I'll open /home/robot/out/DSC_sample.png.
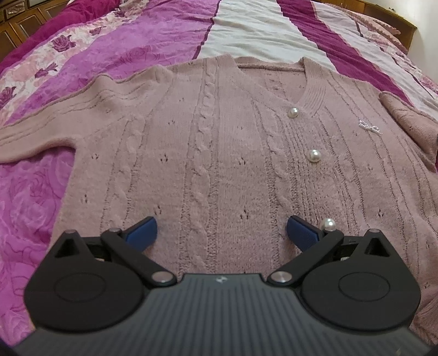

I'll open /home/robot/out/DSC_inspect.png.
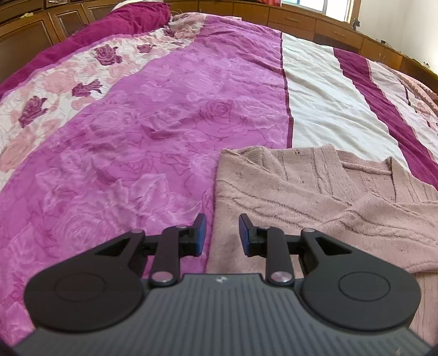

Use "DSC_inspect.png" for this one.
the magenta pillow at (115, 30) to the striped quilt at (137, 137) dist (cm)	68
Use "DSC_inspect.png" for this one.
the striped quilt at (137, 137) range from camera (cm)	29
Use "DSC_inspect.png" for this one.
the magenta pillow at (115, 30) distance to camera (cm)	60
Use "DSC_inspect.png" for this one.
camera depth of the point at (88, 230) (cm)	18
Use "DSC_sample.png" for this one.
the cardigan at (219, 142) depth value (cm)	20
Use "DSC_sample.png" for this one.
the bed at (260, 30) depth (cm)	47
